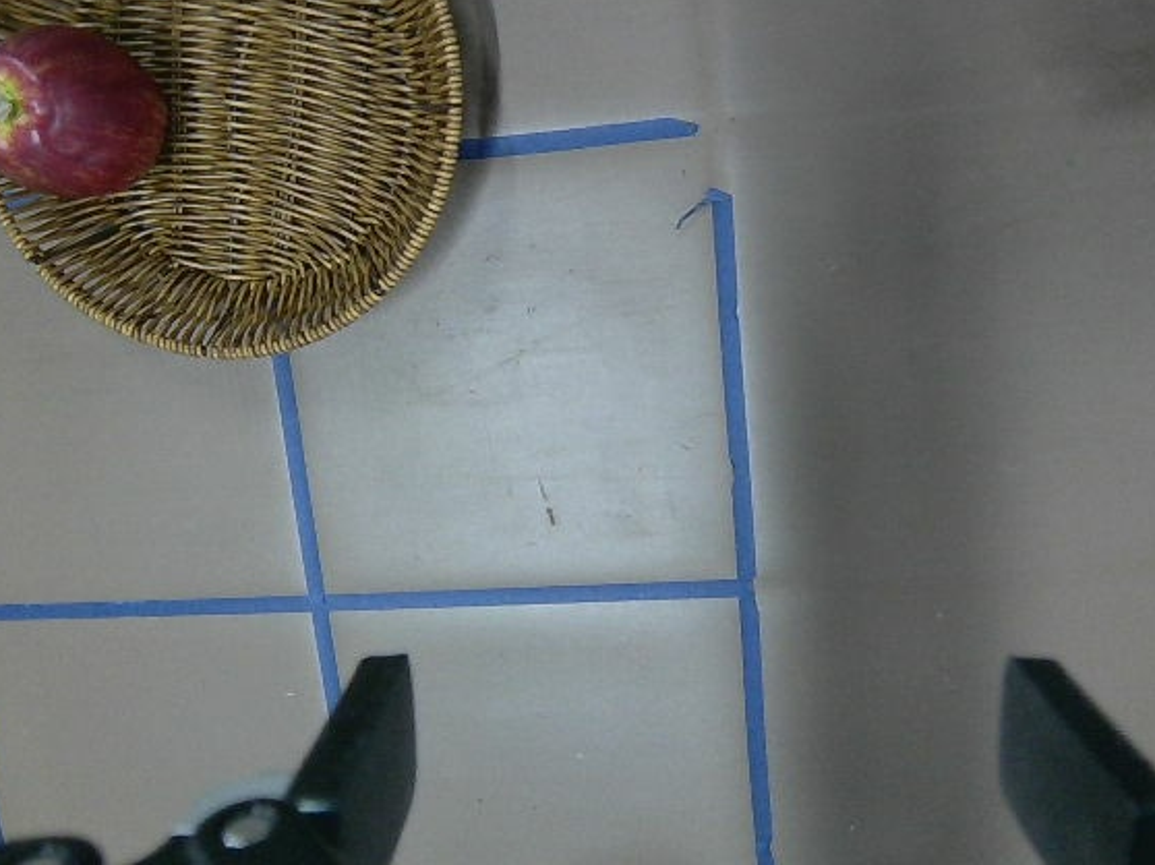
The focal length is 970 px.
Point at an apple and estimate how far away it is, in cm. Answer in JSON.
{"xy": [56, 108], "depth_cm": 42.5}
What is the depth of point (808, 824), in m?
0.531
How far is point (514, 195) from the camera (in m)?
0.480
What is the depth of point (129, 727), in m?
0.574
